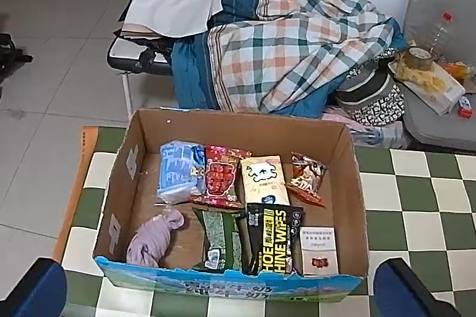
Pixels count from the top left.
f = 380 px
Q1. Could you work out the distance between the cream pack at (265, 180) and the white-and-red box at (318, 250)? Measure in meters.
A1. ~0.131 m

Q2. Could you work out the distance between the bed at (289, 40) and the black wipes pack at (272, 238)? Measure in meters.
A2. ~0.748 m

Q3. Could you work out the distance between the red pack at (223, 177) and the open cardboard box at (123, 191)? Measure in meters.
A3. ~0.152 m

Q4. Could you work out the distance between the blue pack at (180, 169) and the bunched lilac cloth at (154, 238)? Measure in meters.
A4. ~0.115 m

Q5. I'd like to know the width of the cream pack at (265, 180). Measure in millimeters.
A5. ~63 mm

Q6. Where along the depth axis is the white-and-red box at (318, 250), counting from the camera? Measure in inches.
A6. ~20.4 in

